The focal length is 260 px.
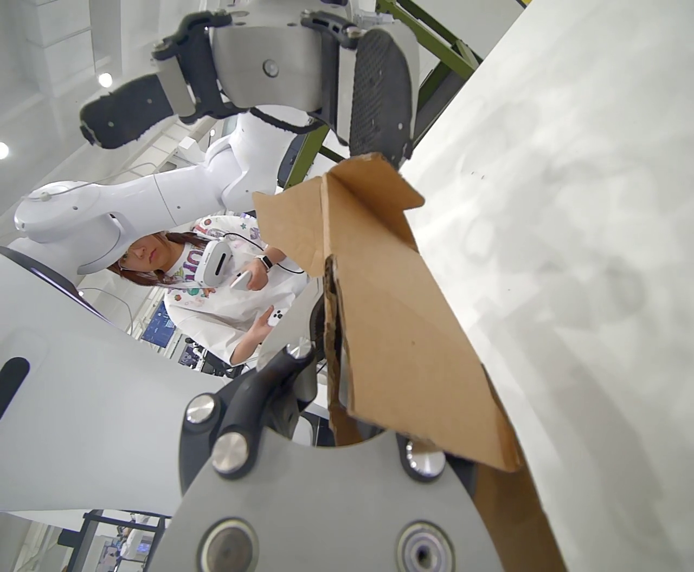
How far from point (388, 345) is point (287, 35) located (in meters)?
0.145

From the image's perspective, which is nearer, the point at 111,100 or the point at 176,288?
the point at 111,100

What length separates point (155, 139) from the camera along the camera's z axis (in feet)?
16.145

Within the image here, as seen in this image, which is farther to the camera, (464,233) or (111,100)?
(464,233)

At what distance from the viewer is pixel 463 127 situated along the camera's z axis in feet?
1.188

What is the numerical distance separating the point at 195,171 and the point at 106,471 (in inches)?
16.96

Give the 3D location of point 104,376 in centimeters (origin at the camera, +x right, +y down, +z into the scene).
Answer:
(-29.4, 12.7, 30.3)

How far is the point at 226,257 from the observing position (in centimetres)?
83.5

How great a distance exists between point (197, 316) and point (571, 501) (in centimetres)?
89.4

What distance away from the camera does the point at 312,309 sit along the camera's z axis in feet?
0.337

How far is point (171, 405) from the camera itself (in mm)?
361

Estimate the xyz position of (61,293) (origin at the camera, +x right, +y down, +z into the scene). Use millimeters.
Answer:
(-349, 24, 300)

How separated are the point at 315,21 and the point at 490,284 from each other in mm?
239

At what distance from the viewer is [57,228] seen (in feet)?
1.105

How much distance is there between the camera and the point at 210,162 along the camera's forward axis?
0.413m

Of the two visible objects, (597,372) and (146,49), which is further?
(146,49)

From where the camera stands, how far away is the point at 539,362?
181mm

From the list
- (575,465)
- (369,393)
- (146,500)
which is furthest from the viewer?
(146,500)

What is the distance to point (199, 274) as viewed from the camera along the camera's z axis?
78.8 cm

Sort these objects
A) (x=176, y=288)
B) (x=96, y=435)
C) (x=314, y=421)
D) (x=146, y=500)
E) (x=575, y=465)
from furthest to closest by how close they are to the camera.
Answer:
(x=176, y=288) → (x=314, y=421) → (x=146, y=500) → (x=96, y=435) → (x=575, y=465)

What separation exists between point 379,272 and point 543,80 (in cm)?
32.8

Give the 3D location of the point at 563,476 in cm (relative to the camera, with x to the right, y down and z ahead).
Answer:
(13.7, 12.4, 14.3)

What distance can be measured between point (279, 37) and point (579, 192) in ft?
0.768
